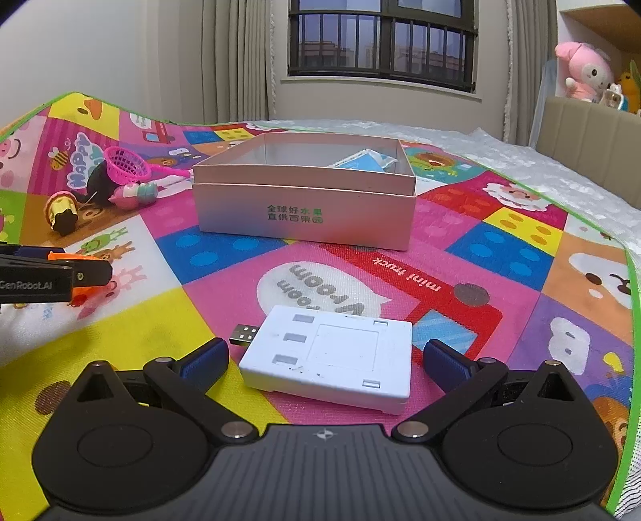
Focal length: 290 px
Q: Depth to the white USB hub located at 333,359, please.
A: The distance from the camera to the white USB hub located at 333,359 is 4.7 in.
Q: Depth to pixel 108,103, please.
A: The distance from the camera to pixel 108,103 is 19.8 in.
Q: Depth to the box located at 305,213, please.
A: The distance from the camera to the box located at 305,213 is 9.8 in.
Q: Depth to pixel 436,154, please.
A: The distance from the camera to pixel 436,154 is 23.5 in.
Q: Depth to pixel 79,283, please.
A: The distance from the camera to pixel 79,283 is 5.4 in.
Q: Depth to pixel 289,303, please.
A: The distance from the camera to pixel 289,303 is 7.5 in.
